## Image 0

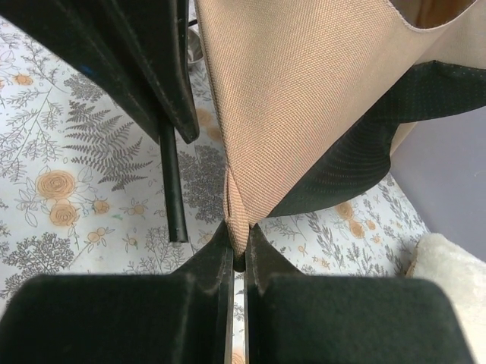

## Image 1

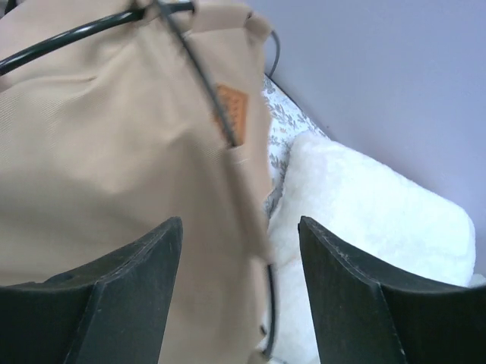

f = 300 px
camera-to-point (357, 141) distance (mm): 589
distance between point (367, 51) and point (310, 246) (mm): 447
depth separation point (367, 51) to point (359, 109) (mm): 75
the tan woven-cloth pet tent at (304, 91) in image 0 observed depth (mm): 121
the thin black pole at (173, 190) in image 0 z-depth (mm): 101
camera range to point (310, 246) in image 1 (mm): 126
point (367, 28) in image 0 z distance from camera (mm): 126
